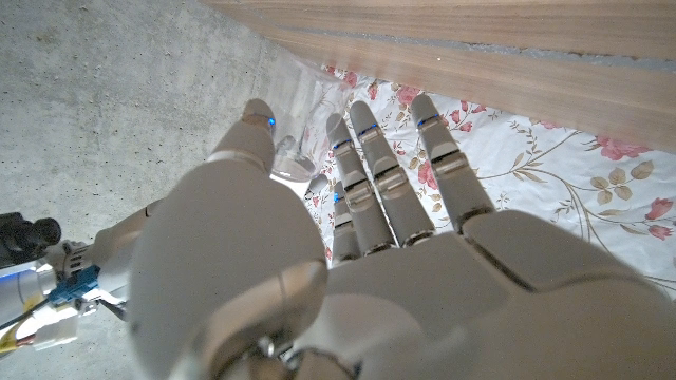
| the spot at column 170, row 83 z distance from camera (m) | 0.611 |
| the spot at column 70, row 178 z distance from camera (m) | 0.564 |
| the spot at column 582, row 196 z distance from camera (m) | 0.379 |
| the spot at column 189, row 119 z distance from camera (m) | 0.677 |
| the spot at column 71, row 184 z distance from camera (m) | 0.570 |
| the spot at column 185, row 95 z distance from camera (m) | 0.645 |
